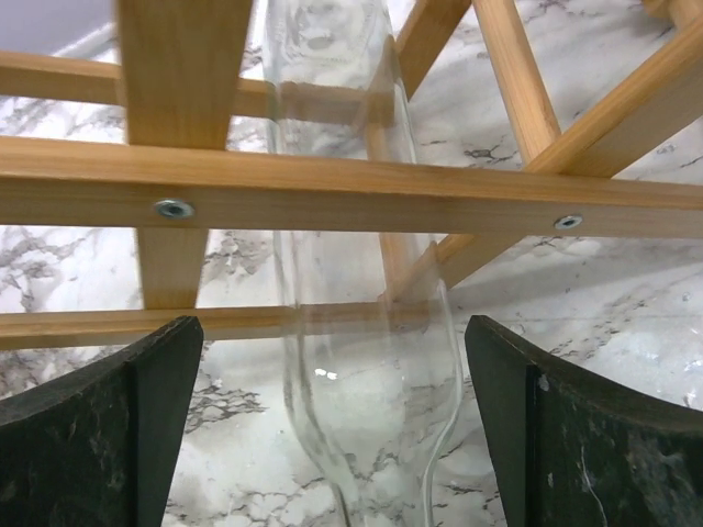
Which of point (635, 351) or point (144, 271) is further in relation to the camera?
point (635, 351)

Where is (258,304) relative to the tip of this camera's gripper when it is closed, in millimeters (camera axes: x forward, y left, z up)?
(135, 50, -5)

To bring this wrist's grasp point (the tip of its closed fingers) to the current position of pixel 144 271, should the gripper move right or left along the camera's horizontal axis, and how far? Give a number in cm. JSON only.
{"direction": "left", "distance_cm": 6.2}

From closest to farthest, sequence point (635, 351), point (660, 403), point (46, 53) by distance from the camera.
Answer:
point (660, 403), point (635, 351), point (46, 53)

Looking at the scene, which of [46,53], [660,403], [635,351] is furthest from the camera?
[46,53]

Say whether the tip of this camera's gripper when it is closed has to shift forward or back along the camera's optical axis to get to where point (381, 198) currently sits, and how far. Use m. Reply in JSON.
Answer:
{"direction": "back", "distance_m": 0.040}

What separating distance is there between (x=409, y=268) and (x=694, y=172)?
143 millimetres

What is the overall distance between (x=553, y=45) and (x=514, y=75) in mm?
125

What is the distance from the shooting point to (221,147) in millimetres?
98

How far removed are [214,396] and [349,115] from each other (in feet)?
0.626

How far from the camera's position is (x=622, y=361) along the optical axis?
192 mm

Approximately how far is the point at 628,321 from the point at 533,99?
0.356ft

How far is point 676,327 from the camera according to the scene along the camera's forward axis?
0.187 metres

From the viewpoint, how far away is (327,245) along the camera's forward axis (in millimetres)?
143

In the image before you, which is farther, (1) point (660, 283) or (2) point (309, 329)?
(1) point (660, 283)

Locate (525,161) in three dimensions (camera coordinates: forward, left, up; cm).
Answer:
(13.8, -5.0, 2.9)

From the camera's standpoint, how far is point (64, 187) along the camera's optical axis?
3.51 inches

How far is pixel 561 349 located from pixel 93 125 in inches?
16.69

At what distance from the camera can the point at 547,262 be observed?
21.6 cm

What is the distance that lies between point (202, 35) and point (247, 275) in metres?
0.227

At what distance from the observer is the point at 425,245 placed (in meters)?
0.149

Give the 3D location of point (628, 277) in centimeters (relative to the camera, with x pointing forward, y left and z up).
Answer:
(20.0, -11.7, -0.6)

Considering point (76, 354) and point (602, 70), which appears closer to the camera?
point (602, 70)

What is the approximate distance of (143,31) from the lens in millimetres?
72

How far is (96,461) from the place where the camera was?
8.8 centimetres

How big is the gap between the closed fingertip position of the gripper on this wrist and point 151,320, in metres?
0.081

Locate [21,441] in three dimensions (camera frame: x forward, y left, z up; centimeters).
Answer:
(6.8, 4.8, -2.6)
